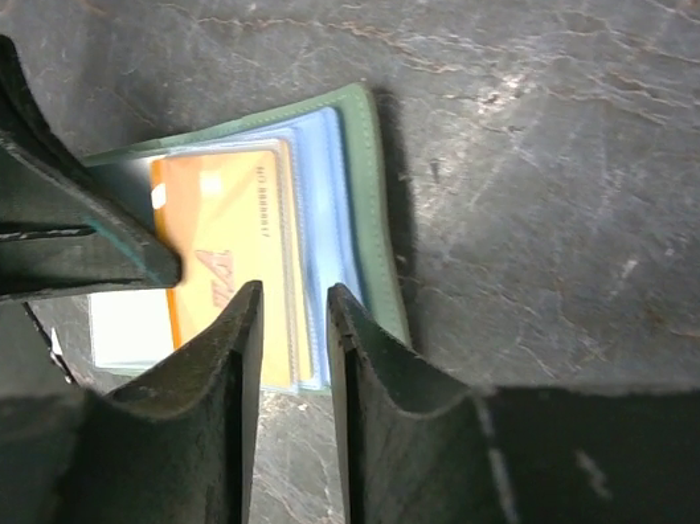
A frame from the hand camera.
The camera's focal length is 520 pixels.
1. Distance from the jaw tips to the tan-orange credit card at (218, 204) along the approach axis (mm)? No need to be exact.
approx. 47 mm
2. Measure the sideways offset of the tan-orange credit card at (218, 204) from the jaws. Give it in mm. No need to be exact.
27 mm left
